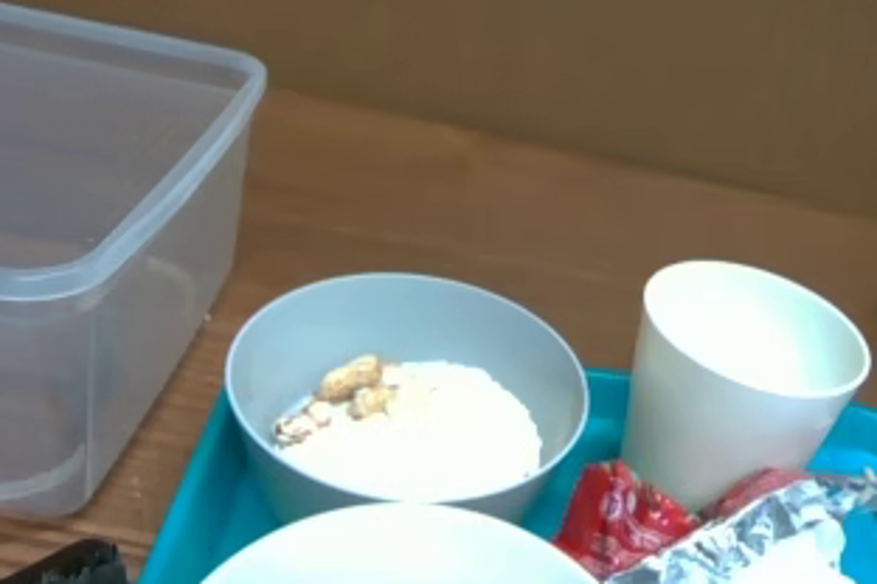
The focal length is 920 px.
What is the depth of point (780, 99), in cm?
58.6
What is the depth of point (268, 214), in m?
0.463
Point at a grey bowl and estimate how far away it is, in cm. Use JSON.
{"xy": [408, 318], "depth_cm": 35.1}
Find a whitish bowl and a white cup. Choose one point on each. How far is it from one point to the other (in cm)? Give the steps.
Whitish bowl: at (338, 565), depth ≈ 24.4 cm
White cup: at (701, 416), depth ≈ 28.1 cm
Gap across the image ≈ 10.8 cm
Depth gap = 28.1 - 24.4 = 3.7 cm
Distance = √(gap across the image² + depth gap²) = √(10.8² + 3.7²) = 11.4 cm
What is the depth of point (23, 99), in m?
0.379
